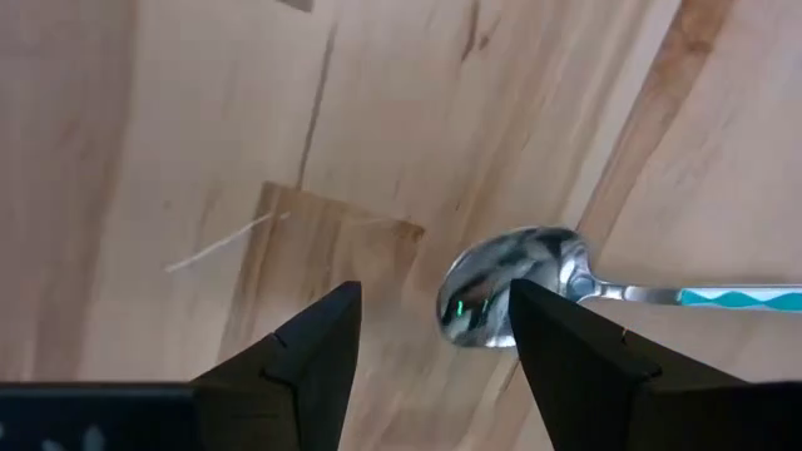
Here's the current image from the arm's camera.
Hey, is the teal-patterned handle located at column 739, row 298 more than 3in away from the gripper's fingertips if you measure in a straight line?
(A) Yes
(B) No
A
In the photo, is the metal spoon located at column 509, row 301 further right or further left than the teal-patterned handle located at column 739, row 298?
(A) left
(B) right
A
